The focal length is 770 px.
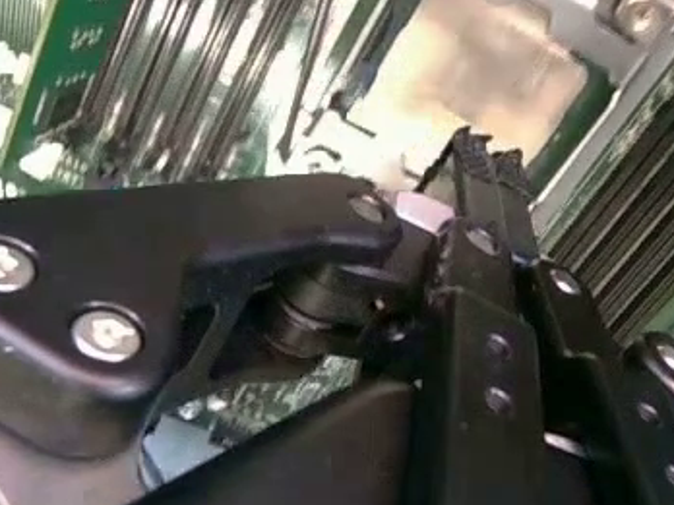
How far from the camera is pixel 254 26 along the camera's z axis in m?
0.177

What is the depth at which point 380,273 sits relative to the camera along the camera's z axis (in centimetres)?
11.1

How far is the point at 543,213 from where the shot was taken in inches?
7.72

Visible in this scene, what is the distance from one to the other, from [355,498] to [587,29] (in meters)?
0.131

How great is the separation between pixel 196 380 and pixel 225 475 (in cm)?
3.1

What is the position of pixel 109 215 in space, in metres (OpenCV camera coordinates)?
(-0.024, -0.004, 0.087)

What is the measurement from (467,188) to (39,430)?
92 millimetres

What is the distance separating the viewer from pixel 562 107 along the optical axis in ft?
0.575

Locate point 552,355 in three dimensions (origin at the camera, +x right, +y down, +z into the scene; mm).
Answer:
(30, 14, 105)

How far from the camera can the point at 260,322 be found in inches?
4.31

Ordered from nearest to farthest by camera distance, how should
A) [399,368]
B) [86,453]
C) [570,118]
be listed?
[86,453] → [399,368] → [570,118]

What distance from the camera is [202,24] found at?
7.00 inches

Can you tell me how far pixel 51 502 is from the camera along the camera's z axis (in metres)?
0.068

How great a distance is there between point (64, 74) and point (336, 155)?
6.2cm

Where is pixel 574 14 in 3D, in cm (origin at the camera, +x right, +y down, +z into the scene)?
(5.2, -5.3, 16.4)

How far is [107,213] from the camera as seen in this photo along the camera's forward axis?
0.087 metres

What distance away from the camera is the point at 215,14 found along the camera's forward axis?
17.6 centimetres

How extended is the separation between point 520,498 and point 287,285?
0.049 meters

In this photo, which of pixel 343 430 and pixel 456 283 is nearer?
pixel 343 430

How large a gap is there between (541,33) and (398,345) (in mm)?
92

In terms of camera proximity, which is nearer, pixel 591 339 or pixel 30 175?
pixel 591 339

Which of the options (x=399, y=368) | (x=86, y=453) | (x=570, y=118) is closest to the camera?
(x=86, y=453)
